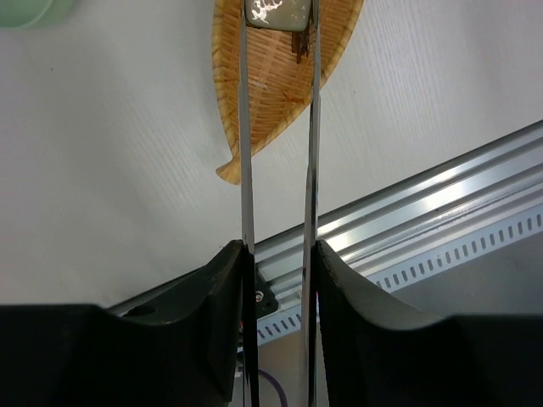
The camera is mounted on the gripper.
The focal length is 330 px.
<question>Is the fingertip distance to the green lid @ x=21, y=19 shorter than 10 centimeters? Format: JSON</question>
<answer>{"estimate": false}</answer>
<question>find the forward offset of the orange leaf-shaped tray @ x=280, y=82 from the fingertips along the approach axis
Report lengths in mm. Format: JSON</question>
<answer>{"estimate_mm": 189}</answer>
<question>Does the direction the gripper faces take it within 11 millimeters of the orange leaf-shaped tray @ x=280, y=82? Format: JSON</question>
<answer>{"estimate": false}</answer>
